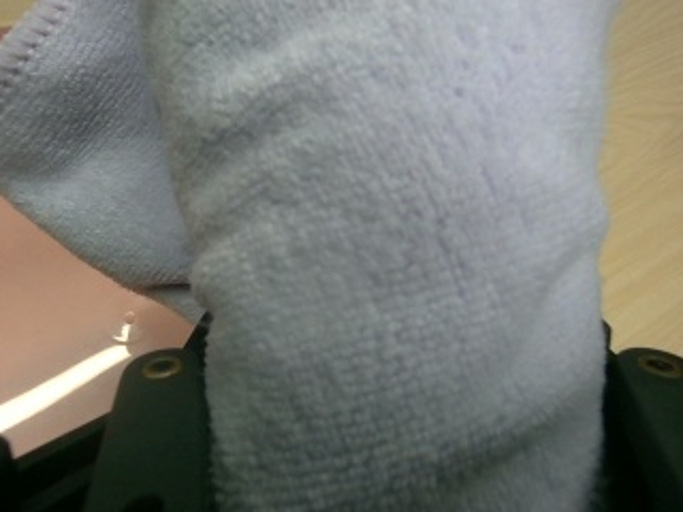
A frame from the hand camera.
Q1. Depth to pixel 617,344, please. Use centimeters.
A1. Somewhere near 32.1 centimeters.

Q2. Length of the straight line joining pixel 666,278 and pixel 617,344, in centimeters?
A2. I'd say 8.4 centimeters.

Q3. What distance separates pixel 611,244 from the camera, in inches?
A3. Roughly 13.9 inches.

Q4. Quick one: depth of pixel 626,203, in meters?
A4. That's 0.374 meters.

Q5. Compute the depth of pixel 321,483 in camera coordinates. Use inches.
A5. Roughly 2.3 inches.

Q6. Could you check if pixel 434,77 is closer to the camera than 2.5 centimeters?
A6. No

